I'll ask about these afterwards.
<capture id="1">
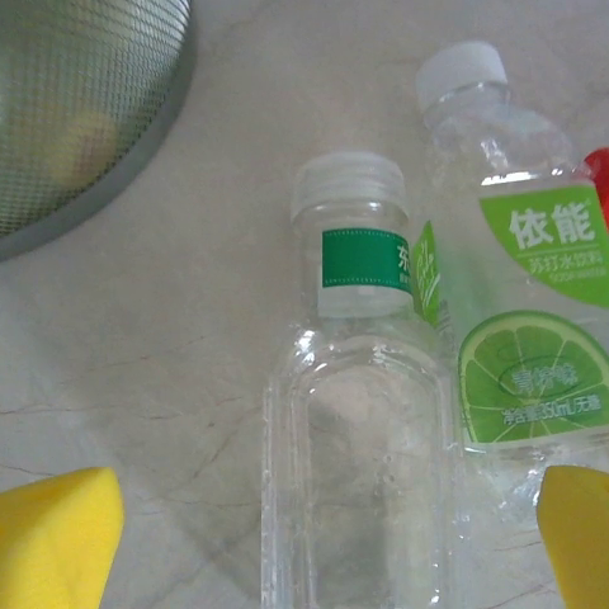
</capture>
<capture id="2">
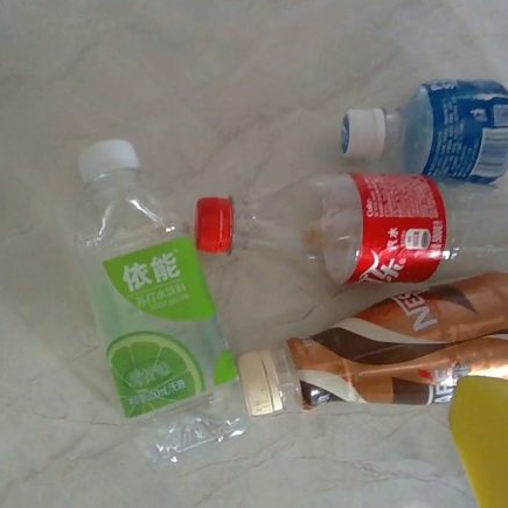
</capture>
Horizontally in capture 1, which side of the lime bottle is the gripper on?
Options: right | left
left
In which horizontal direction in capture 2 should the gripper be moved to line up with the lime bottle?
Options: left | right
left
